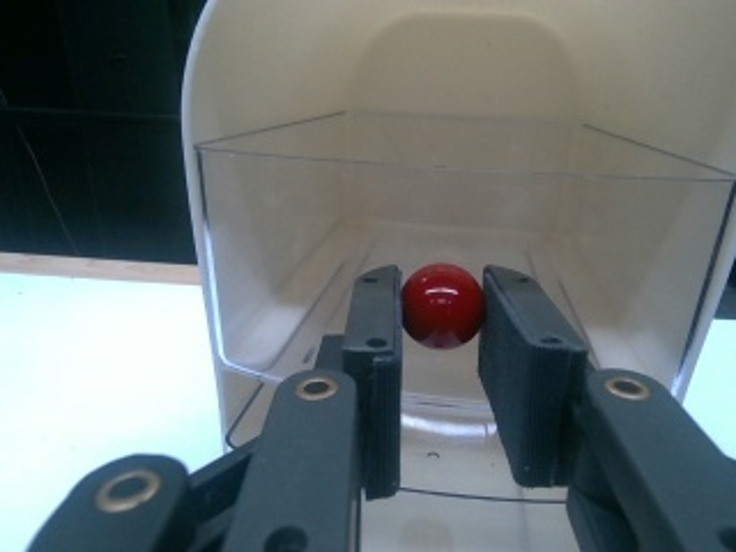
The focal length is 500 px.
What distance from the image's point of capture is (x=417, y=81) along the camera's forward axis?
0.25 m

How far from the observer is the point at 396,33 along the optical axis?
0.24m

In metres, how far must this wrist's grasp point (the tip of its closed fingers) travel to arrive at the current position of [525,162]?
0.17

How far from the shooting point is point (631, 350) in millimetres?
147

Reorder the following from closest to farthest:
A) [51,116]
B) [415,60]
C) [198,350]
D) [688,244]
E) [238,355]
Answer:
[688,244]
[238,355]
[415,60]
[198,350]
[51,116]

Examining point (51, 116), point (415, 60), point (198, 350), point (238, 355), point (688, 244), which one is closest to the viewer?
point (688, 244)

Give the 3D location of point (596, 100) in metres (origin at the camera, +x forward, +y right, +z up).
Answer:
(0.215, 0.100, 0.077)

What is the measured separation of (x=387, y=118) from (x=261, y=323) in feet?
0.48

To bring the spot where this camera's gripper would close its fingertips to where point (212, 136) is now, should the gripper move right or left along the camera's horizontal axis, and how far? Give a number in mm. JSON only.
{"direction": "left", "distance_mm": 53}

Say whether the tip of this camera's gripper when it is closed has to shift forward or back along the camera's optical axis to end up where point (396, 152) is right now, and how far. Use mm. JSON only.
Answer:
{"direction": "forward", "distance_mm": 146}

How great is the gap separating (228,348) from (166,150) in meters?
1.36

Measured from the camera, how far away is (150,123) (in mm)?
1336

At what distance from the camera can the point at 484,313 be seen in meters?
0.10

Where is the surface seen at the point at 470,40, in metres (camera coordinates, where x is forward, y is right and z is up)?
(0.237, 0.049, 0.113)

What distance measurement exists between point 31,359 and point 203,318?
0.379ft

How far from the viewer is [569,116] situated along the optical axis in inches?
9.45

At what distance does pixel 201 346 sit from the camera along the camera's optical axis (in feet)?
1.19

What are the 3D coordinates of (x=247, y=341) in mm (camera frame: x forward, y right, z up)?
(151, -36, -20)

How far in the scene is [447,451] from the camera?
9.13 inches

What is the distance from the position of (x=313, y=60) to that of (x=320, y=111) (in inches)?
1.28

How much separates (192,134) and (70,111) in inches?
58.51

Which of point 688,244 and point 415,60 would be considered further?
point 415,60

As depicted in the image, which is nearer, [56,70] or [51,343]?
[51,343]

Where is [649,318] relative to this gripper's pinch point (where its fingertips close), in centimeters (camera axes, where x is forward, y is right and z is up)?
(2.6, 6.7, -0.6)

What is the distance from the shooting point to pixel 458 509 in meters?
0.20

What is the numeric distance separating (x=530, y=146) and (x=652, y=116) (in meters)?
0.10

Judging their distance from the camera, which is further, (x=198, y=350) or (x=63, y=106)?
(x=63, y=106)
